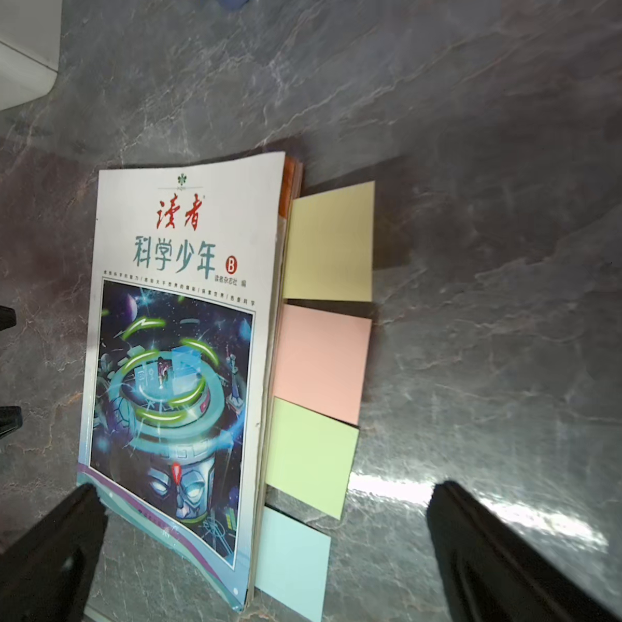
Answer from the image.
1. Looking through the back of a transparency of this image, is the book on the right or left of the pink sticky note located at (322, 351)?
right
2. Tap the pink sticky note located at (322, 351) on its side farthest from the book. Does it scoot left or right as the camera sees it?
left
